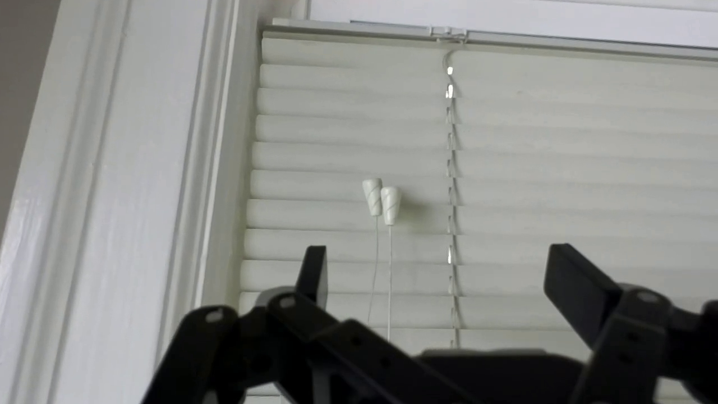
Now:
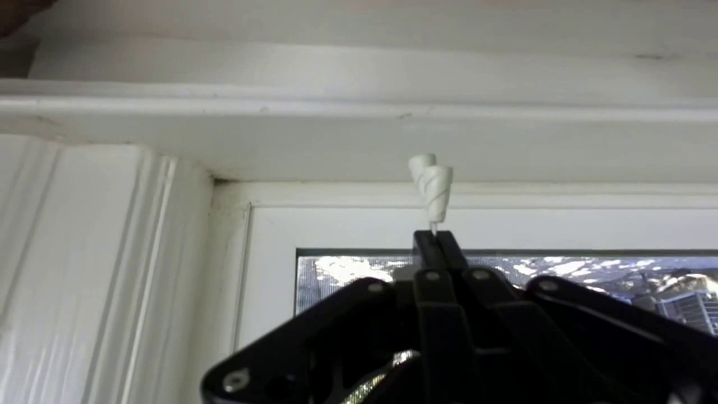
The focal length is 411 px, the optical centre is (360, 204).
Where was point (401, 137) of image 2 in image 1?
out of view
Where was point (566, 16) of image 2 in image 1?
out of view
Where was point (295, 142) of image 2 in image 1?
out of view
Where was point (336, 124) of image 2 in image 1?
out of view
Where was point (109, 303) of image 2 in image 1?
[207, 21]
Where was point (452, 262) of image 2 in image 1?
on the gripper
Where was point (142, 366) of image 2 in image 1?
[235, 75]
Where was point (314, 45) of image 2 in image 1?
out of view
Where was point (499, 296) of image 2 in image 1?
on the gripper
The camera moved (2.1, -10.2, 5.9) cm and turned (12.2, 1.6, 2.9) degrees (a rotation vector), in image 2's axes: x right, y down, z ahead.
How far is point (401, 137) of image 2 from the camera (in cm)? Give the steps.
Same point in image 1: out of view, so can't triangulate
Estimated depth ~ 24.7 cm
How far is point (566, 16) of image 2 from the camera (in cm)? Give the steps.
Same point in image 1: out of view, so can't triangulate
Estimated depth ~ 26.7 cm
